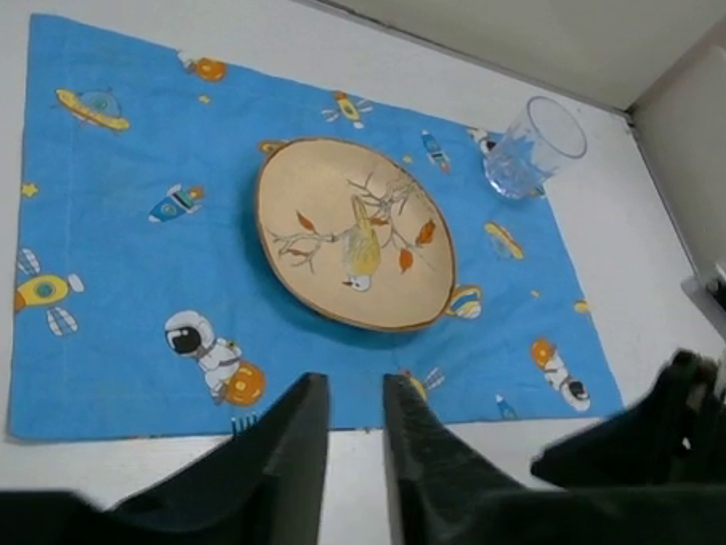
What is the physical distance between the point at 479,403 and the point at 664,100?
2.331 ft

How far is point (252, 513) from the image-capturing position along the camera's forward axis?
2.65 inches

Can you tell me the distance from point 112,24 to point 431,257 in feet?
1.145

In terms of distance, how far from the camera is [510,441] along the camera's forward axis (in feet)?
1.777

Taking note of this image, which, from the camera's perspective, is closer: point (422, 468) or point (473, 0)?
point (422, 468)

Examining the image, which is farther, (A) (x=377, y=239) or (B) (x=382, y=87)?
(B) (x=382, y=87)

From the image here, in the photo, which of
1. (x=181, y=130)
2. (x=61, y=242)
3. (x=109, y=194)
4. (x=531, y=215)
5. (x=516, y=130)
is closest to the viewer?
(x=61, y=242)

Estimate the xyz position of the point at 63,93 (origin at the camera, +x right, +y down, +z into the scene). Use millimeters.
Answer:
(-234, -139, 501)

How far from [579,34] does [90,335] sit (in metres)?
0.772

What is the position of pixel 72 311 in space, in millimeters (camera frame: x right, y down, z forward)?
(-192, 26, 416)

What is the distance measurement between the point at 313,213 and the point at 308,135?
10.0 cm

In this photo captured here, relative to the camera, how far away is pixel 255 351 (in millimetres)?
466

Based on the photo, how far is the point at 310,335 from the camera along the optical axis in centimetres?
49.6

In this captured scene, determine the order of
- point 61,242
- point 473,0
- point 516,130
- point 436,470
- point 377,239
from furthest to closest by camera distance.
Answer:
point 473,0 > point 516,130 > point 377,239 > point 61,242 > point 436,470

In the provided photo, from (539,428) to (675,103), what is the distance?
67.2 centimetres

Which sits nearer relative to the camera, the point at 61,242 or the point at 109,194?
the point at 61,242

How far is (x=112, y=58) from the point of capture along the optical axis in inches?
21.44

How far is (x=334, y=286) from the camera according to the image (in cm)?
52.4

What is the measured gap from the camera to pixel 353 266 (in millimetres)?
545

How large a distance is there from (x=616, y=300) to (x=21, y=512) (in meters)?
0.766

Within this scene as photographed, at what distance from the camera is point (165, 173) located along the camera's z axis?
20.03 inches

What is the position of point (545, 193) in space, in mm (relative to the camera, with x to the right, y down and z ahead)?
(223, -96, 769)

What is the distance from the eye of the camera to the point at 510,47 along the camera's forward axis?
884mm
